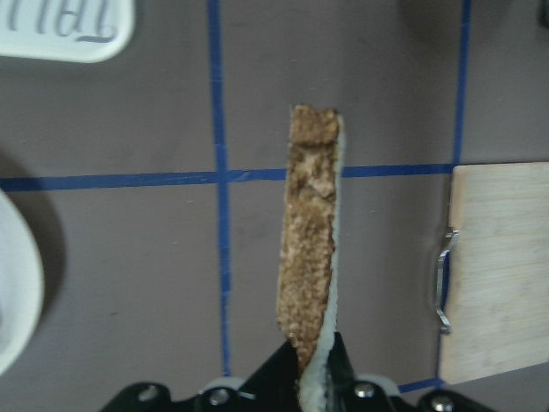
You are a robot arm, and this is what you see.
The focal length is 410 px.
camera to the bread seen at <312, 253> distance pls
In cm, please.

About 13.4 cm.

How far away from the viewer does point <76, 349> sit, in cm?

Close to 33.3 cm.

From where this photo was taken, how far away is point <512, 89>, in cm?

Point <512, 89> sits about 41.3 cm away.

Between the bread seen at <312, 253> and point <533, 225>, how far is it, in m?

My estimate is 0.406 m.

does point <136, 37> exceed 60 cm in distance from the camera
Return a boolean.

False

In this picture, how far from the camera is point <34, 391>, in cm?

Its depth is about 32.9 cm.

